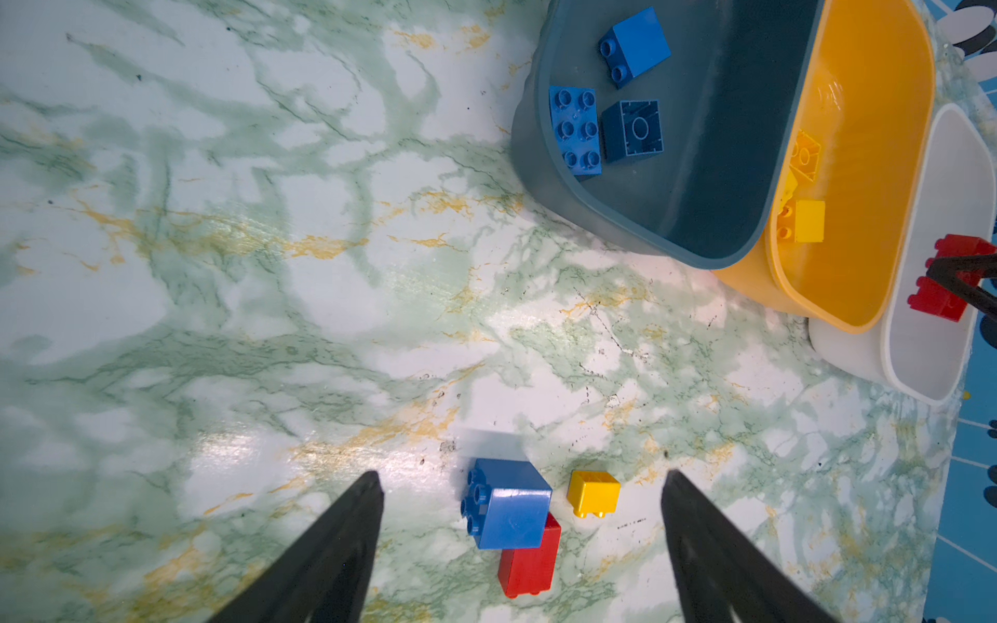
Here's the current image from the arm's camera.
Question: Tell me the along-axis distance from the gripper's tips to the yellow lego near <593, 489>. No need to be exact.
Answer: Around 9cm to go.

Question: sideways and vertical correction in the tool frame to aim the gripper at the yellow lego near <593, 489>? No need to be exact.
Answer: The in-plane displacement from the gripper axis to the yellow lego near <593, 489> amounts to 5cm to the right and 13cm down.

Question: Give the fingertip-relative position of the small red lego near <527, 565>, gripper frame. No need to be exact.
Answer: 1cm to the right, 15cm down and 6cm forward in the hand's frame.

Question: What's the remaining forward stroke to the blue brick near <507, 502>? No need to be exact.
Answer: The blue brick near <507, 502> is 6cm ahead.

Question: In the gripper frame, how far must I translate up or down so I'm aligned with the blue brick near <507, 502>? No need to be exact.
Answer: Roughly 10cm down.

